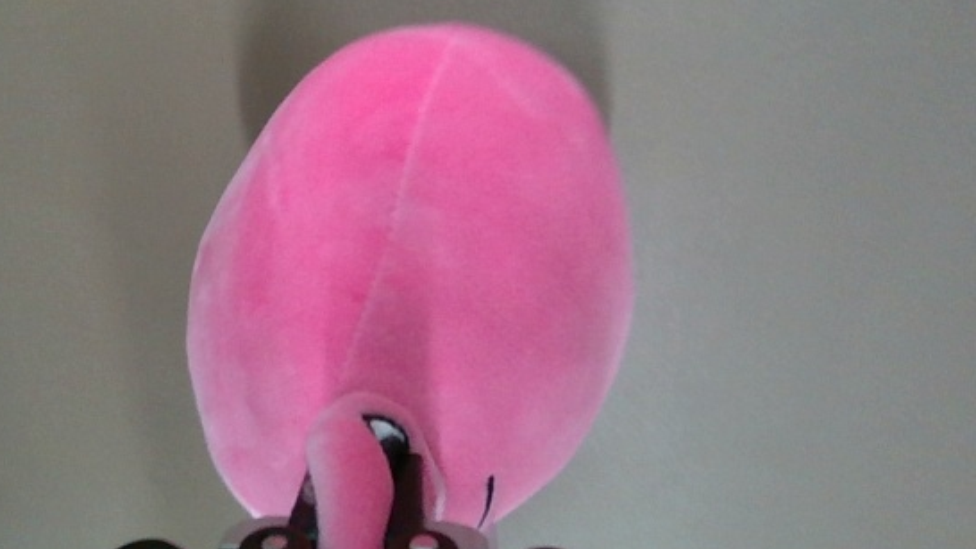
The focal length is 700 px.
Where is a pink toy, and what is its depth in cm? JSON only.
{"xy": [413, 258], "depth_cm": 18.5}
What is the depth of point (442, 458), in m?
0.173
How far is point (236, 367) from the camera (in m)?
0.186
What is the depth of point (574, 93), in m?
0.246
